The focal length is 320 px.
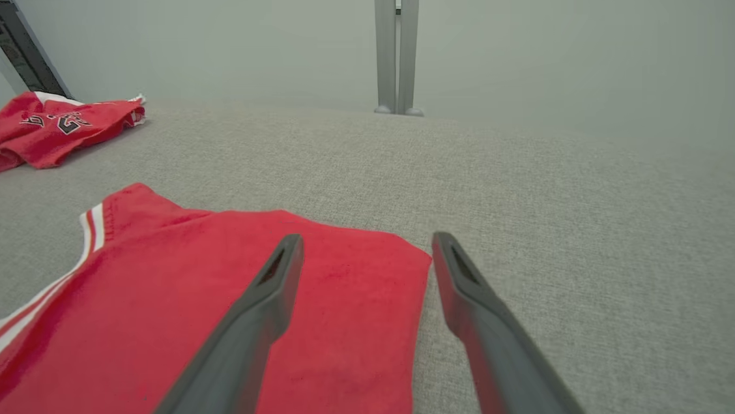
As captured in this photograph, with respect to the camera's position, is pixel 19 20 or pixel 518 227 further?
pixel 19 20

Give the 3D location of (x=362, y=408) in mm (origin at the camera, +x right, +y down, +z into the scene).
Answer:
(-2, 78, 122)

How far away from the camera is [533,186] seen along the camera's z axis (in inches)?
10.15

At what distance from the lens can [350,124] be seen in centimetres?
36.0

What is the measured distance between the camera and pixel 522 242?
21.2 cm

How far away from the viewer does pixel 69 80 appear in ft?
2.915

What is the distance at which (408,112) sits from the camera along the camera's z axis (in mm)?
698

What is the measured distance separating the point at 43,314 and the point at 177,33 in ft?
2.547

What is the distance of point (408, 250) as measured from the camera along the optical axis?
181 mm

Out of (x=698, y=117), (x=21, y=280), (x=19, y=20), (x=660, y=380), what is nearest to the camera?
(x=660, y=380)

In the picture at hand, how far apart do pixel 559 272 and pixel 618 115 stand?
0.560 metres

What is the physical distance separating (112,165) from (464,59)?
57.3 centimetres

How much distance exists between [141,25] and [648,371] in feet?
3.318

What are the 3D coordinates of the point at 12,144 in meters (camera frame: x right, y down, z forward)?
(-0.372, -0.066, 0.309)

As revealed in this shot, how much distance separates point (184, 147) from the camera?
12.96 inches

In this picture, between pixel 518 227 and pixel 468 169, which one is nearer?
pixel 518 227

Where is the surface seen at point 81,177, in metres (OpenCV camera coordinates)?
(-0.281, -0.030, 0.299)

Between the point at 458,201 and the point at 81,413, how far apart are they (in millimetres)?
240

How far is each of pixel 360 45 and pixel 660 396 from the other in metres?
0.655

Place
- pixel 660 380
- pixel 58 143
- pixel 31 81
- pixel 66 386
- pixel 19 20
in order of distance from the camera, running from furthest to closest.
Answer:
pixel 31 81
pixel 19 20
pixel 58 143
pixel 660 380
pixel 66 386

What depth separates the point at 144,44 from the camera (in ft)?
2.481

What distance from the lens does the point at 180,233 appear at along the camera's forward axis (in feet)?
0.616

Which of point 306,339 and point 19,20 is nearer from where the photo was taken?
point 306,339
